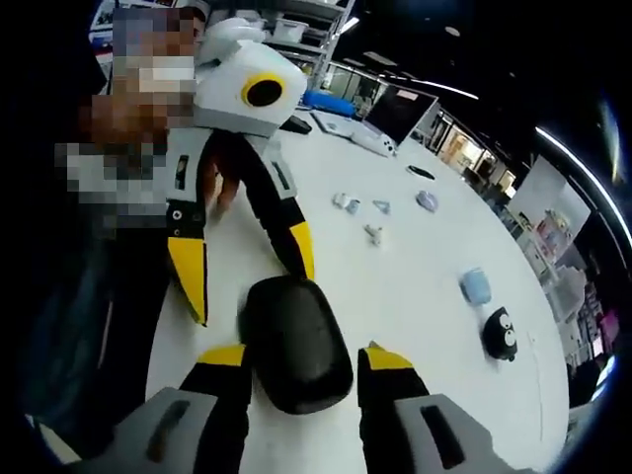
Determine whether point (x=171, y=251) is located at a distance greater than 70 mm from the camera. Yes.
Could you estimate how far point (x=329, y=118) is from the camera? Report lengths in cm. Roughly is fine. 63 cm.
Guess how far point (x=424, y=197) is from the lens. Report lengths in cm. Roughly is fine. 36 cm.
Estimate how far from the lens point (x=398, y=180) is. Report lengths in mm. 425 mm.
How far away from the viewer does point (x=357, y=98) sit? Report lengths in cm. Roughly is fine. 507 cm.
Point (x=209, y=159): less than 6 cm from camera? No.
